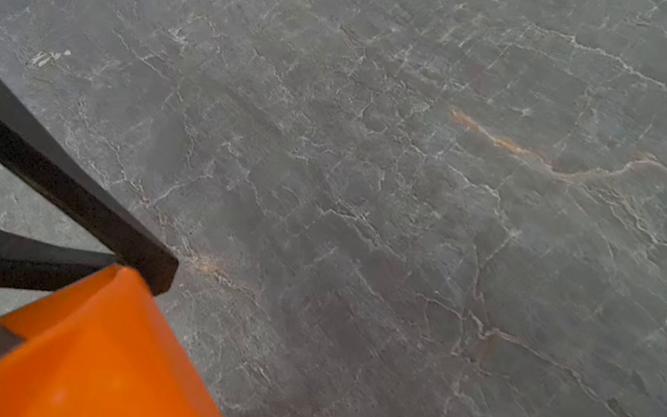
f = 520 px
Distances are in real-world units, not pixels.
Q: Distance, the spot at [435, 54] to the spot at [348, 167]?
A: 0.097 m
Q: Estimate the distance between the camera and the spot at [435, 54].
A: 0.351 m
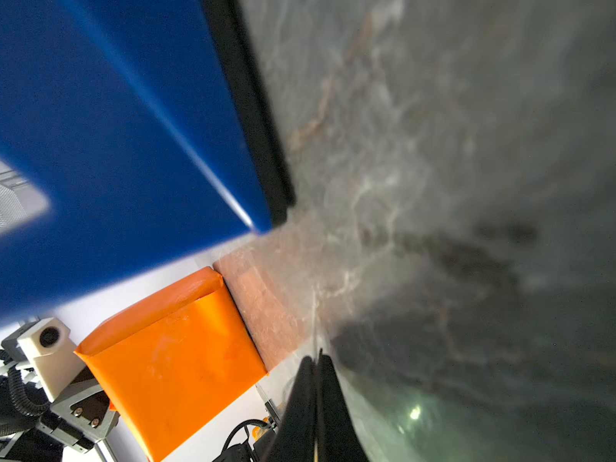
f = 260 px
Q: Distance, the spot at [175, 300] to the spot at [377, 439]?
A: 0.250 m
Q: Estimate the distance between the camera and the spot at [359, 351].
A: 0.074 m
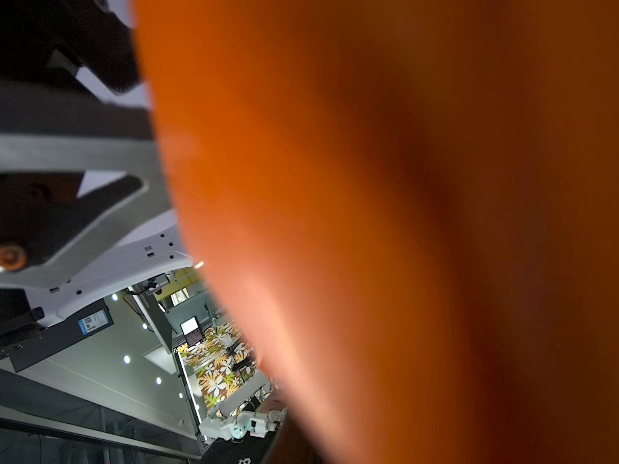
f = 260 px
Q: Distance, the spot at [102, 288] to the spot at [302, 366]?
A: 0.428 m
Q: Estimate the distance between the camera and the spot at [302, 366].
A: 0.047 m
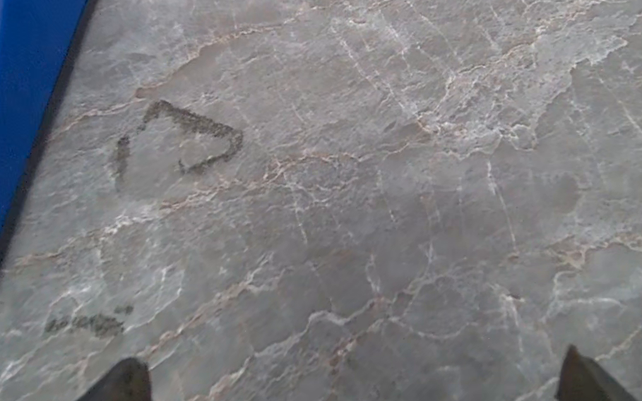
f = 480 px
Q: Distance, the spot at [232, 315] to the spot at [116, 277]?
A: 0.043 m
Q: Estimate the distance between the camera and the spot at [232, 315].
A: 0.170 m
